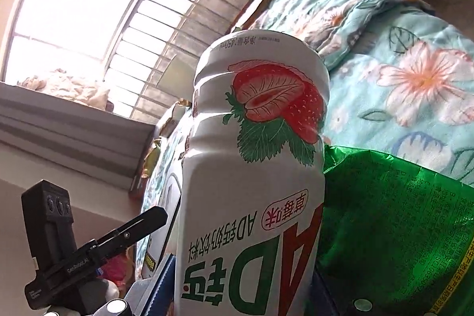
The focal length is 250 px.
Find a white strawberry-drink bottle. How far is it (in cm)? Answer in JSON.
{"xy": [255, 214], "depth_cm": 8.3}
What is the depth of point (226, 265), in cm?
8.3
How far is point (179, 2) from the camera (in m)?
1.586
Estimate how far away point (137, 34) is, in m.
1.701
